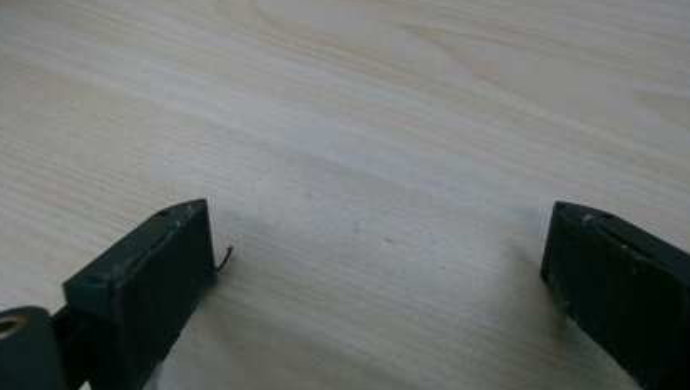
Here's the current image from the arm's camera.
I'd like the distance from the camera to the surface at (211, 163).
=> 116 millimeters.
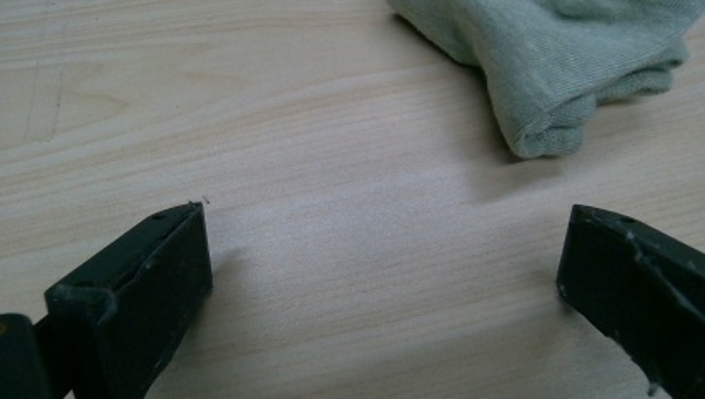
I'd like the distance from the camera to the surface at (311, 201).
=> 109 millimeters.
